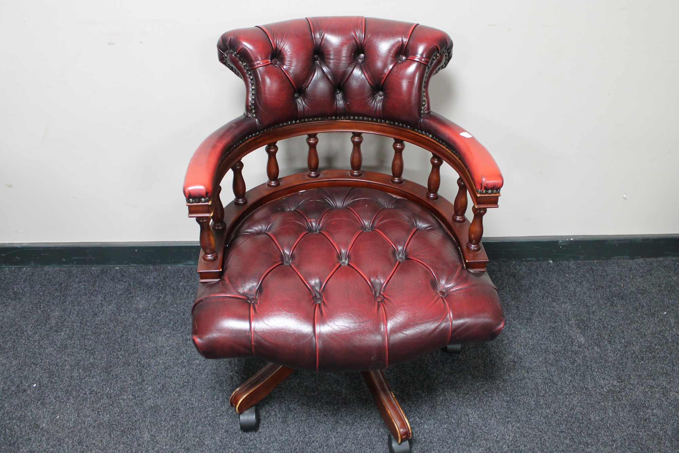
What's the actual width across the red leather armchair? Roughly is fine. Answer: 0.6 meters wide.
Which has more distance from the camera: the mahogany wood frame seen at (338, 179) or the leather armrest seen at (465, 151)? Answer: Looks like the mahogany wood frame.
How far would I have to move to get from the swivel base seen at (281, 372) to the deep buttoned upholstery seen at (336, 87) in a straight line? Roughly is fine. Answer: The distance is about 0.6 meters.
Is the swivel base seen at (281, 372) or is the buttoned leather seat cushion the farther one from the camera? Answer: Farther: the swivel base
